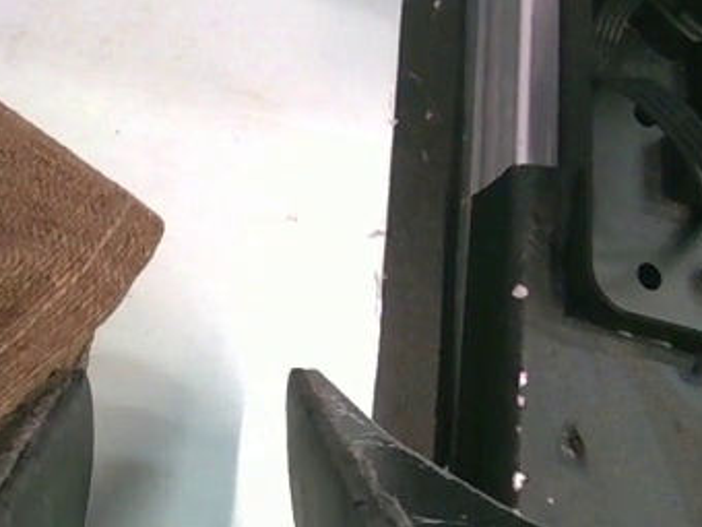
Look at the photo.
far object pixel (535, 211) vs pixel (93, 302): pixel (535, 211)
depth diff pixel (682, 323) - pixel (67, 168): 2.7 inches
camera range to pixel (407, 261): 8.0 inches
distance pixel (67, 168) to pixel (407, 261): 3.6 inches
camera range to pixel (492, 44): 9.2 inches
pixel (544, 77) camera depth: 8.8 inches
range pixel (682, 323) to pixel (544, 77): 2.6 inches
